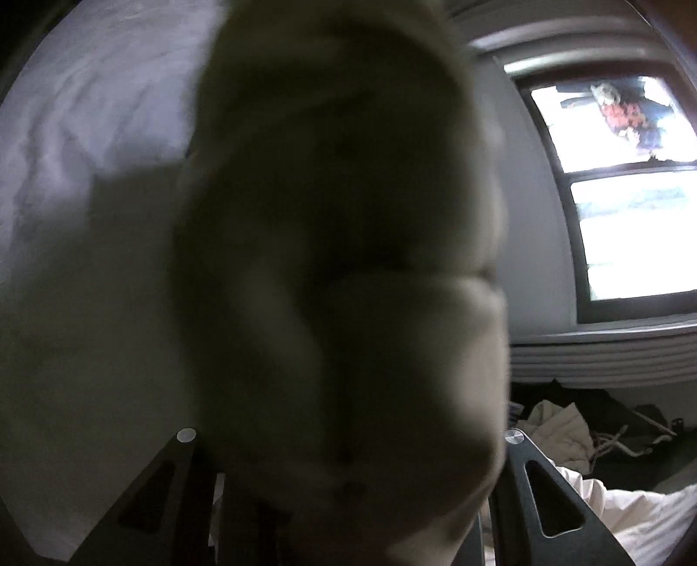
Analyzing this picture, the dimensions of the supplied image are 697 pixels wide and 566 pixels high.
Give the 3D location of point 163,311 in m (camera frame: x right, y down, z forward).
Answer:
(-0.163, 0.014, 0.193)

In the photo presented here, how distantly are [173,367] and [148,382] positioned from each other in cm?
2.8

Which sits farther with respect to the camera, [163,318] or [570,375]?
[570,375]

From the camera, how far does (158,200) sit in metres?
0.20

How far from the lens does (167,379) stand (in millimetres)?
184

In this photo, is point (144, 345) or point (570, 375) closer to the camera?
point (144, 345)

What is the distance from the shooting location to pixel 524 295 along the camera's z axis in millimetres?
1010

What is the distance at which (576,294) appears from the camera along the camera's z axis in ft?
2.77

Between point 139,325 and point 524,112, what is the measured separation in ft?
5.06

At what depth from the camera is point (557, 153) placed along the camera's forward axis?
0.81 m

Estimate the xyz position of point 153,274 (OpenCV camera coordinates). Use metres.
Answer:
(-0.174, -0.018, 0.190)

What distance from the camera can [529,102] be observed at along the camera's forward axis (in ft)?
2.73

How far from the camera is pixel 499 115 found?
96.1 centimetres

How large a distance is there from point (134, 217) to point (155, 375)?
14.5cm

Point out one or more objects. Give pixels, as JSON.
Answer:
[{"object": "bright window", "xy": [631, 217]}, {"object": "jacket", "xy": [340, 261]}, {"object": "ribbed sill", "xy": [610, 356]}, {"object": "bed cover", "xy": [87, 109]}]

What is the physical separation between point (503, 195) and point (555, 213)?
26.5cm

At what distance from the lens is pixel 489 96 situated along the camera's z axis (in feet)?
3.16

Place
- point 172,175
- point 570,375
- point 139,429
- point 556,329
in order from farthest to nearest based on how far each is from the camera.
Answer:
point 556,329 > point 570,375 > point 172,175 > point 139,429
